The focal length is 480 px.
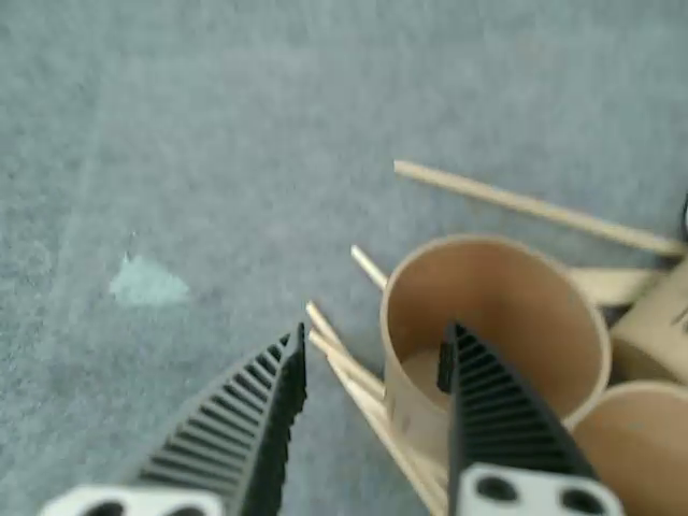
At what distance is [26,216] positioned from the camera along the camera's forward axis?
306mm

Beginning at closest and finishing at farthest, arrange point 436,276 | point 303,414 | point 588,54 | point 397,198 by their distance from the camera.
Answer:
point 436,276 → point 303,414 → point 397,198 → point 588,54

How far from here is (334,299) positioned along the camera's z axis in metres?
0.27

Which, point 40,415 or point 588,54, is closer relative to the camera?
point 40,415

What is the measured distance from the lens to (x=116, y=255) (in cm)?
29.0

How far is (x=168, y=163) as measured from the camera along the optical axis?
316 mm

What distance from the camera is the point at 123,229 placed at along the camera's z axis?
29.7cm

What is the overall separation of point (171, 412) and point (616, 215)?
0.27m

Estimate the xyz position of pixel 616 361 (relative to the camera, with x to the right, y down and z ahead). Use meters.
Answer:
(0.130, 0.049, 0.231)

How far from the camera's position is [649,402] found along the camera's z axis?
159 mm

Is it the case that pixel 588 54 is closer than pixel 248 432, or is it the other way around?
pixel 248 432

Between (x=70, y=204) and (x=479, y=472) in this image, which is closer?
(x=479, y=472)

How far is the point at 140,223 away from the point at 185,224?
1.12 inches

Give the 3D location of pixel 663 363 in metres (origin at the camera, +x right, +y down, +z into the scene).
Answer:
(0.128, 0.042, 0.193)

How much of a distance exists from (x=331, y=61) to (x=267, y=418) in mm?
305

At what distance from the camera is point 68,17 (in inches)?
15.12

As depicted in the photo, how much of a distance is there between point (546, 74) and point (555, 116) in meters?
0.04

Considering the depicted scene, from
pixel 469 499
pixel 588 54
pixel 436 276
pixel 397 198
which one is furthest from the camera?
pixel 588 54

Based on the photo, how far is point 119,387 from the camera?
10.13 inches

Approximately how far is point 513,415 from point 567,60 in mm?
315

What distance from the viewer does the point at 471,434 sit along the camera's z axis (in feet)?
0.29

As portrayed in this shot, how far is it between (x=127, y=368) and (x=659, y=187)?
1.048ft

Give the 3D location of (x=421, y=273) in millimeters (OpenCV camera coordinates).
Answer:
(31, 6, 190)
